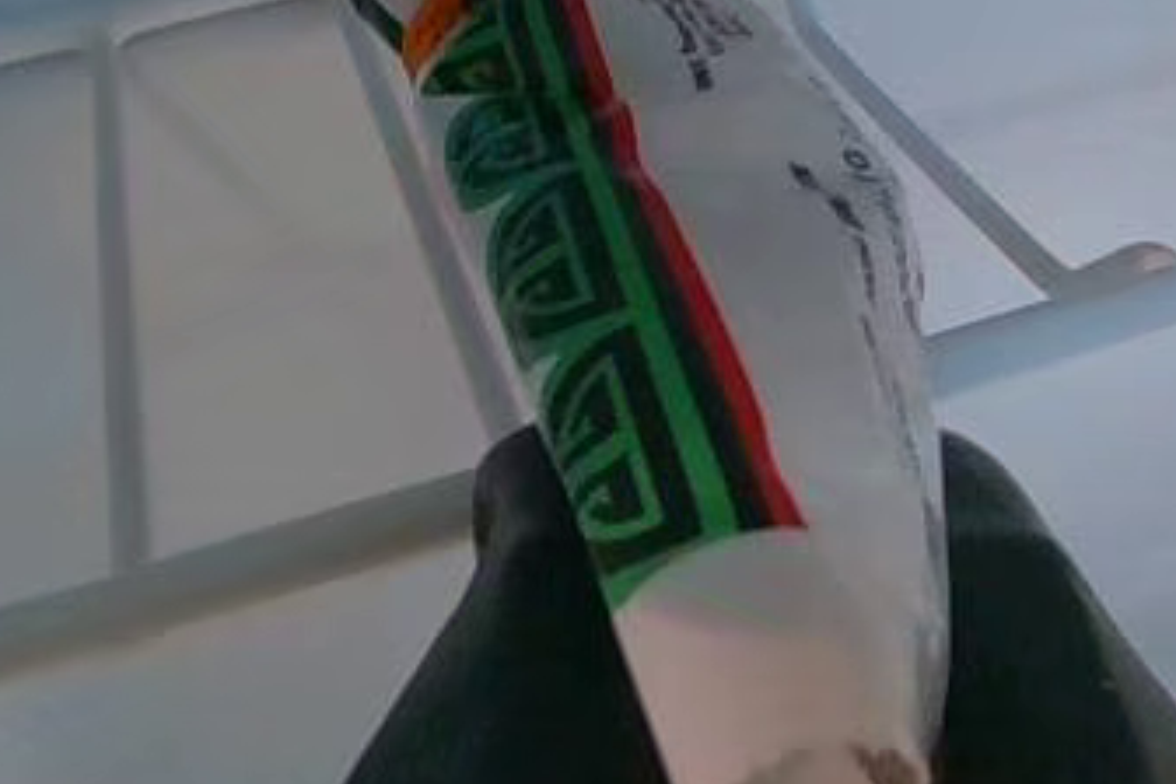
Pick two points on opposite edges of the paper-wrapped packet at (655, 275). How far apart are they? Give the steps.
True size: about 2.1 cm
Edge pixels: (503, 324), (899, 197)
Size in the image = sqrt((899 - 503)^2 + (324 - 197)^2) = 416 px
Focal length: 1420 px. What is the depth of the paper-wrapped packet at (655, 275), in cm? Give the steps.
Depth = focal length * true size / size in the image = 1420 * 2.1 / 416 = 7.2 cm
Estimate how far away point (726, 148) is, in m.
0.072
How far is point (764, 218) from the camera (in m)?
0.068
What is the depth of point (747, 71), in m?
0.079
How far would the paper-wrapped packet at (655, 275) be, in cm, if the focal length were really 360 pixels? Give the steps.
Depth = focal length * true size / size in the image = 360 * 2.1 / 416 = 1.8 cm
